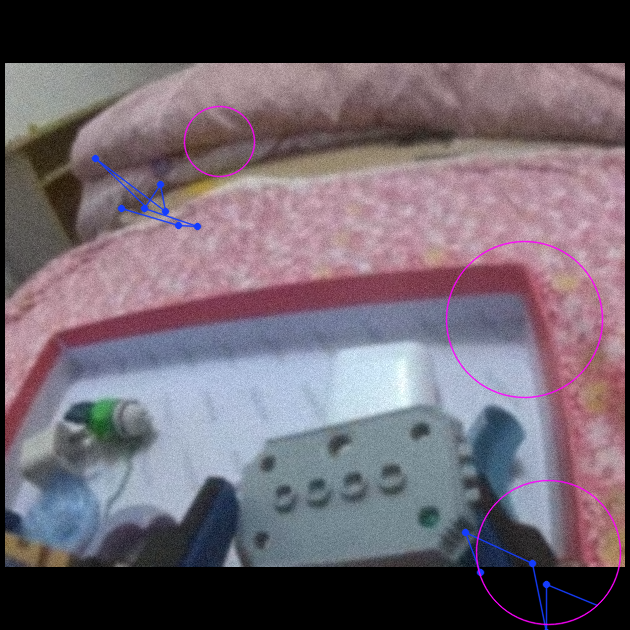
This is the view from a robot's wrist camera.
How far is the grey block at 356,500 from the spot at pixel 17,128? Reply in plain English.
My estimate is 1.945 m.

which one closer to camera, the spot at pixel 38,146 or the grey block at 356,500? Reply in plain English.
The grey block at 356,500.

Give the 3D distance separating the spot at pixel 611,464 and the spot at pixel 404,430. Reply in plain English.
Somewhere around 0.085 m.

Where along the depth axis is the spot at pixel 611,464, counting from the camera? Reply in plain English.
Approximately 0.127 m.

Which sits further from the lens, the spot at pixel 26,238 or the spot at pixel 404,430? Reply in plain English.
The spot at pixel 26,238.

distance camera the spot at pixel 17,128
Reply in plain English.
1.407 m from the camera.

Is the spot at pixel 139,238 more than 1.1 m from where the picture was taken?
no

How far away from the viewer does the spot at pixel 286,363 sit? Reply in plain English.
It's about 0.216 m away.

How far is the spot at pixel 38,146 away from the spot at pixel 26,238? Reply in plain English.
That's roughly 0.323 m.

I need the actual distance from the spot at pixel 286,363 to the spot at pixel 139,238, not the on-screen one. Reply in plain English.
It's about 0.358 m.

